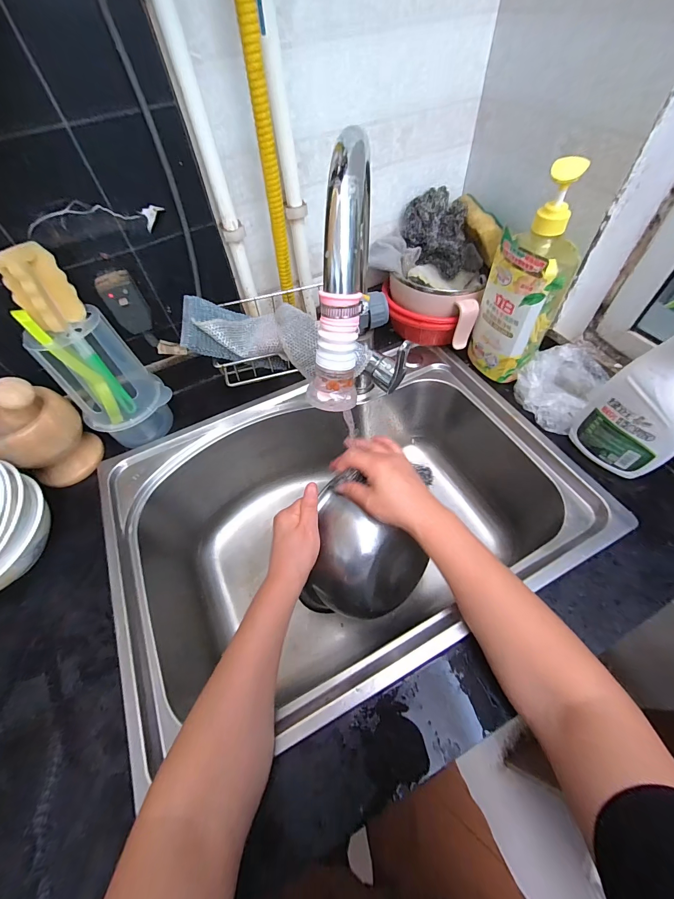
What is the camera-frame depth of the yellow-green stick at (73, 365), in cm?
42.5
